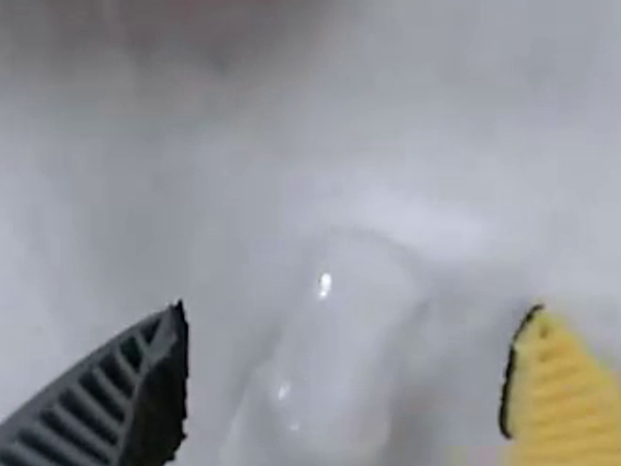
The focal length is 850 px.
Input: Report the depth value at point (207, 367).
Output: Roughly 143 mm.
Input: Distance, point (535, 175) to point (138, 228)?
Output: Looks like 61 mm.
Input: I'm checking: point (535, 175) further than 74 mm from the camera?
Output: Yes.
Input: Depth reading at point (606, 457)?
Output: I'd estimate 100 mm.
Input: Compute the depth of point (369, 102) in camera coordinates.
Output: That's 118 mm.
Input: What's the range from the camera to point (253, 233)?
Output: Point (253, 233) sits about 130 mm away.
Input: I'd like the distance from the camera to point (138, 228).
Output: Looks like 134 mm.
